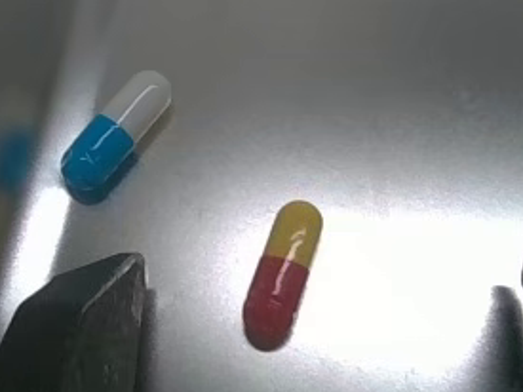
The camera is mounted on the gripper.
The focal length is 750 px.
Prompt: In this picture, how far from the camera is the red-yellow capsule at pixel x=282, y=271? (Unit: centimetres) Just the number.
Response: 10.8

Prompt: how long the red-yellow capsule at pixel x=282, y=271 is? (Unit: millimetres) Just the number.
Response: 23

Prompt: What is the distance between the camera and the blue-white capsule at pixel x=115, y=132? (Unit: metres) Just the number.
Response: 0.115

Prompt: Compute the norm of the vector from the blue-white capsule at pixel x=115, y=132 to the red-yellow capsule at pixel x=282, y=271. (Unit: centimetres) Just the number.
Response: 3.4

